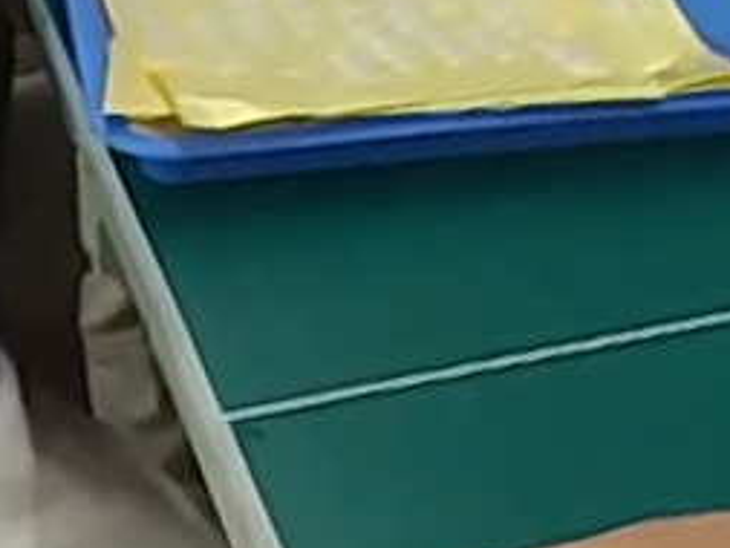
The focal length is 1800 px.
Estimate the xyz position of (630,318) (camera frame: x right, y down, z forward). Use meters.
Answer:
(0.105, 0.018, 0.716)

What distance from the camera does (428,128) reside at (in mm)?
786

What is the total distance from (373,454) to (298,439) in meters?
0.030

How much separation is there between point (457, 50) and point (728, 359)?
0.241 m

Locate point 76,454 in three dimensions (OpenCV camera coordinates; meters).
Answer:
(-0.159, 0.099, 1.016)

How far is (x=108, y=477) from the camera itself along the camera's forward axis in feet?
3.309

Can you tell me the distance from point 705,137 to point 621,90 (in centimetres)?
4.7

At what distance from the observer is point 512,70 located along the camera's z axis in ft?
2.652

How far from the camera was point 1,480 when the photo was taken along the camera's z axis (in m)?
0.970

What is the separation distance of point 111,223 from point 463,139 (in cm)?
19.2

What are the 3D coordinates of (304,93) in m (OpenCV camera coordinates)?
(-0.027, -0.081, 0.812)

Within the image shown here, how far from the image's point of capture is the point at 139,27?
3.077ft

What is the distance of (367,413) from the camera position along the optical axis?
26.95 inches

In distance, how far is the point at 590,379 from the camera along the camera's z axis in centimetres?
70.1

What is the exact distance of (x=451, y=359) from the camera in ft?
2.281

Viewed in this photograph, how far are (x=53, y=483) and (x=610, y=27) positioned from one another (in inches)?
15.12

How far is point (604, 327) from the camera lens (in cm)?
71.6

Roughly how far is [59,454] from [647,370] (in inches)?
16.24
